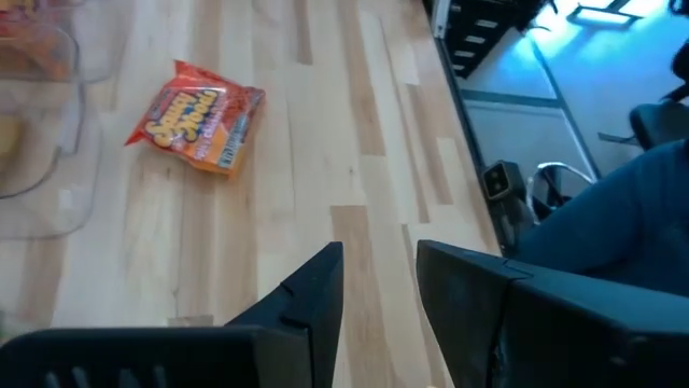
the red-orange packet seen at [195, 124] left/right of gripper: left
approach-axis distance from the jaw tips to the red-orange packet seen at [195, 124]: 0.28 m
